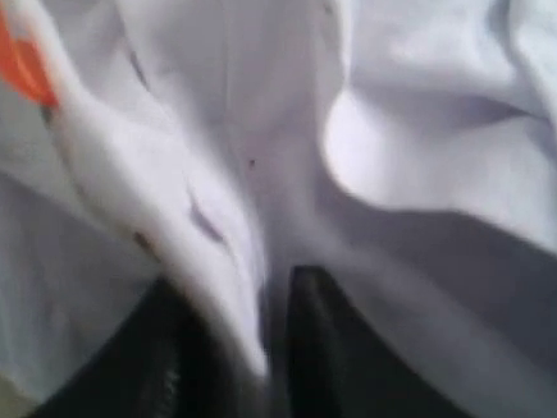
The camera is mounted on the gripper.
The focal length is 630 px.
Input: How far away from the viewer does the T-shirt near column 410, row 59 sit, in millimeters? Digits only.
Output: 125
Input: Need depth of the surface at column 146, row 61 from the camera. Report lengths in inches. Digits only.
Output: 4.9
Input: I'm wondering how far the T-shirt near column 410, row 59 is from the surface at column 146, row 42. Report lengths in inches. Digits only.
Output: 2.1
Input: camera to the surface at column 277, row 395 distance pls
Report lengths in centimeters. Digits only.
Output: 11.9
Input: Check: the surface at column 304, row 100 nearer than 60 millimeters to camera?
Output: No.
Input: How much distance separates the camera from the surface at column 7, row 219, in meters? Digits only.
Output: 0.128
